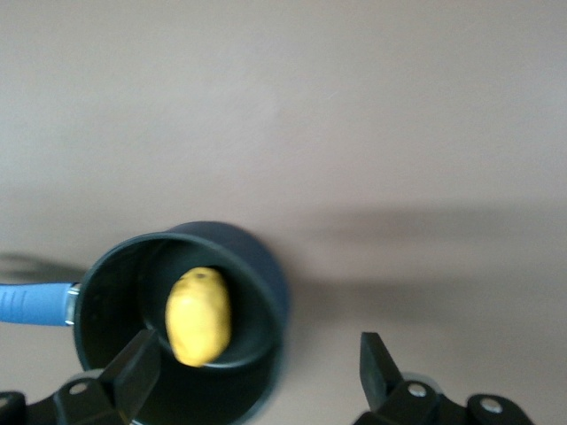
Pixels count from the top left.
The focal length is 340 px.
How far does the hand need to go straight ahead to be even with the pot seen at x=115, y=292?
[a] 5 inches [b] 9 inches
a
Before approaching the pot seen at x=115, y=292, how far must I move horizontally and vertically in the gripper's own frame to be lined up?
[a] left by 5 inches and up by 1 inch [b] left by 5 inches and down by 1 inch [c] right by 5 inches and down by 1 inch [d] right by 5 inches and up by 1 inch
b
